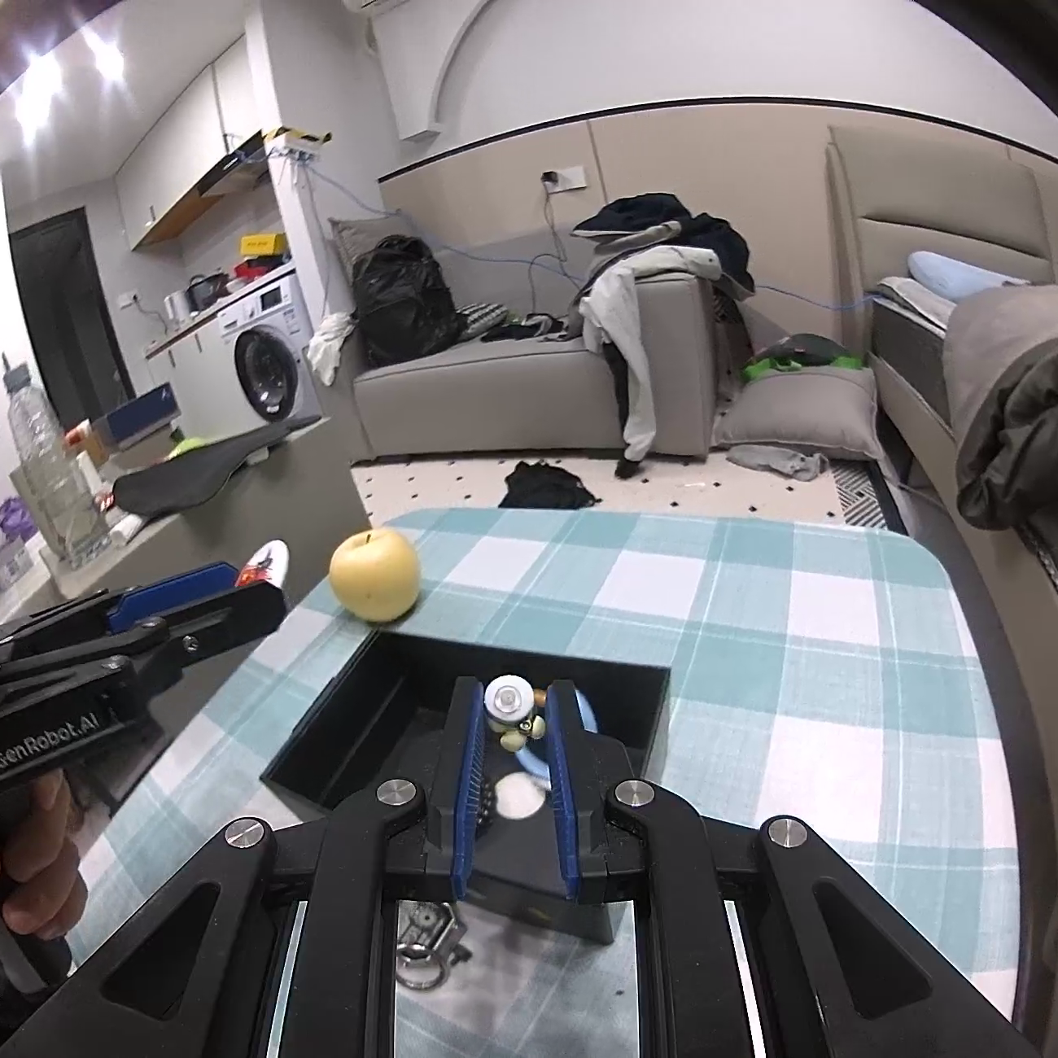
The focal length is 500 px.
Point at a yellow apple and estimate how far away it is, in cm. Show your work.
Location: (377, 563)
Edges: (335, 596), (417, 555)
Span in the image = √((417 − 335)² + (596 − 555)²) = 92 px
Actual span ≈ 7.4 cm
Depth = focal length × actual span ÷ span in the image = 500 × 7.4 ÷ 92 = 40.2 cm
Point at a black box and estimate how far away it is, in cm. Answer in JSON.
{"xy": [390, 696], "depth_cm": 29.9}
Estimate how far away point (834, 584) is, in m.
0.336
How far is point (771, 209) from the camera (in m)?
1.263
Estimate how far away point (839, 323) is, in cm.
137.4
